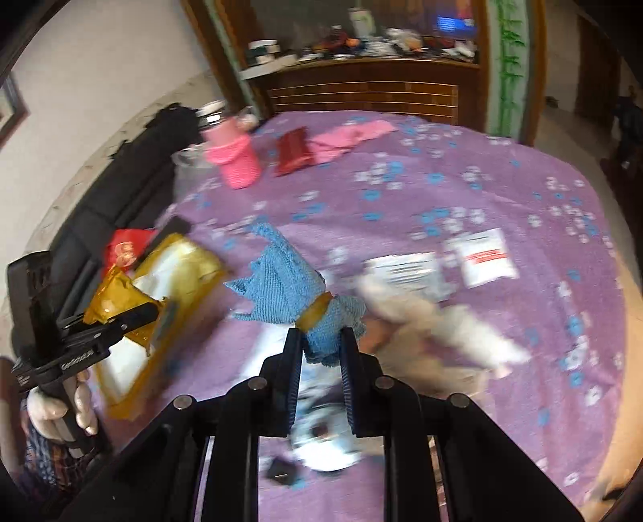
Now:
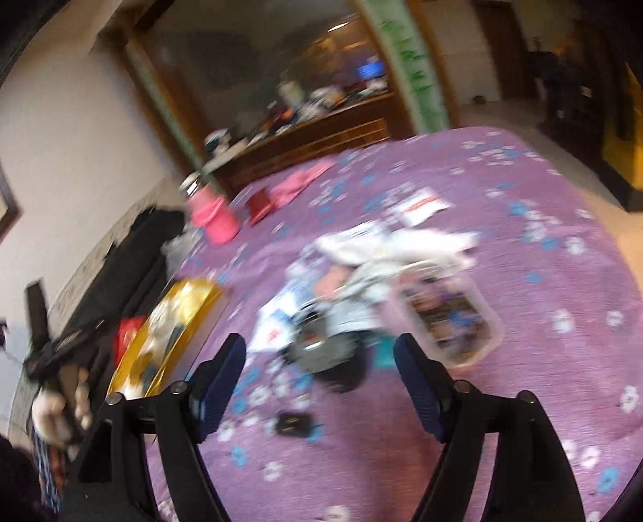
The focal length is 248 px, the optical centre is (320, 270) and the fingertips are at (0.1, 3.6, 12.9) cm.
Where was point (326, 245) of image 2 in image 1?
[365, 289]
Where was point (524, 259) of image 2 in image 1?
[548, 389]
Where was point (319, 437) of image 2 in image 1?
[301, 488]
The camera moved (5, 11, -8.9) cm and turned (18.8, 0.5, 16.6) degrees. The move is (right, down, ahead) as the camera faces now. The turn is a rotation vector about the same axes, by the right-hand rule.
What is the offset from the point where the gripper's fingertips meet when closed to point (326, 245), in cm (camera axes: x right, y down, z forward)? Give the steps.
Match in image 1: (365, 289)
Lens distortion: small
Corrected for the turn = (365, 289) rotated by (-18.8, -0.5, -16.6) degrees = (382, 360)
Shift in y = 360 − 245 = 115 px
Pixels from centre = 360 − 270 = 90 px
Depth = (focal length × move down − pixels from centre × move ahead) / shift = (248 × 11 − 90 × (-8.9)) / 115 = (2728 − (-801)) / 115 = 3529 / 115 = 30.7 cm
Right of the camera = (x − centre x) × depth / focal length = (326 − 320) × 30.7 / 248 = 0.7 cm
Down from the camera = (y − centre y) × depth / focal length = (245 − 270) × 30.7 / 248 = -3.1 cm
From the fingertips = (right, down, depth) − fingertips = (0.7, -3.1, 30.7) − (0.1, 3.6, 12.9) = (0.6, -6.7, 17.8) cm
Between the fingers? no
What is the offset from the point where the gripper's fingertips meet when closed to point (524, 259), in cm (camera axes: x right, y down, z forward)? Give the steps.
Match in image 1: (548, 389)
Lens distortion: too large to triangulate
Estimated depth ≈ 20.9 cm
Right of the camera ≈ 23.1 cm
Down from the camera ≈ -1.2 cm
From the fingertips = (right, down, depth) − fingertips = (23.1, -1.2, 20.9) − (0.1, 3.6, 12.9) = (23.0, -4.8, 8.0) cm
Between the fingers? no
